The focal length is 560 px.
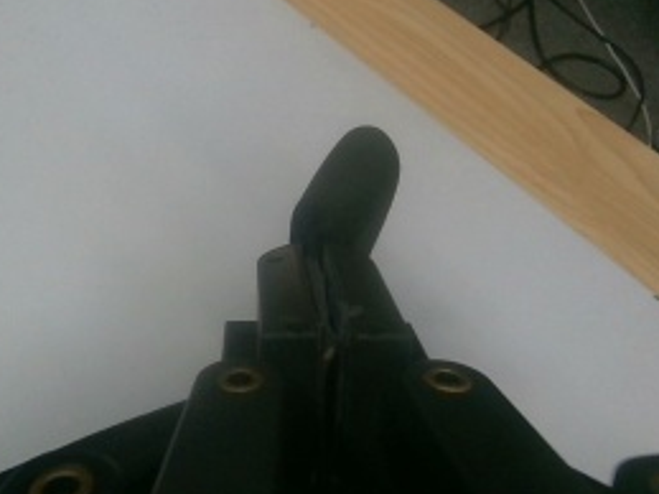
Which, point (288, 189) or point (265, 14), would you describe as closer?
point (288, 189)

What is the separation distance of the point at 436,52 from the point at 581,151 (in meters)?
0.093

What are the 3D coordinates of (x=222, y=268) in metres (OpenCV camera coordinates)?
(-0.040, 0.008, 0.204)

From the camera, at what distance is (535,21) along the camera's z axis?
1417mm

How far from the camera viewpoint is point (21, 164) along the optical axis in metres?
0.212

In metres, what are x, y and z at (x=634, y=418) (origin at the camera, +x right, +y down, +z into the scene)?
(0.104, 0.060, 0.204)

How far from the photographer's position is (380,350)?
0.078 m

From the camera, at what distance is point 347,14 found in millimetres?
326

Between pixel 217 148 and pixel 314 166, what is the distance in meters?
0.042

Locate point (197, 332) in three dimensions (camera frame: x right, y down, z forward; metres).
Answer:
(-0.046, 0.030, 0.189)

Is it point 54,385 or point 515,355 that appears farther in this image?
point 515,355

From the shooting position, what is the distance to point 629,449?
0.198m

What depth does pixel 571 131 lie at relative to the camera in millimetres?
308

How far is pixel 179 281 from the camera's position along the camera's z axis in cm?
19.8

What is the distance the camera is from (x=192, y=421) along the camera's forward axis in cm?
6.1

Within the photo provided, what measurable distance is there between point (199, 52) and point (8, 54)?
0.089 m

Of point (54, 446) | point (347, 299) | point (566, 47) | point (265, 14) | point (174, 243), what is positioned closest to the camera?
point (347, 299)

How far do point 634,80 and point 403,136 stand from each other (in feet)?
4.325

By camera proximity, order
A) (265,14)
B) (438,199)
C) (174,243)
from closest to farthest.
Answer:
(174,243) → (438,199) → (265,14)

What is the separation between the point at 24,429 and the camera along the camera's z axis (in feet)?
0.530

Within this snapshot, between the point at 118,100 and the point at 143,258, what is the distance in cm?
8.3

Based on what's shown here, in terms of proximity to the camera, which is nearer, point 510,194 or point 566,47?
point 510,194
